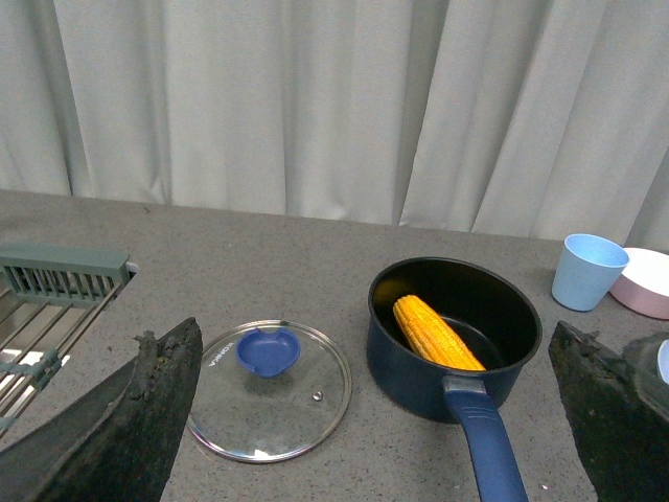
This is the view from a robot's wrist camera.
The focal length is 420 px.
the spot at (599, 309) distance from lens ... 57 cm
the spot at (422, 349) depth (from camera) ... 41 cm
the spot at (562, 371) range from camera ... 9 cm
estimated depth of the spot at (251, 163) ... 68 cm
the spot at (450, 205) depth estimate ... 70 cm
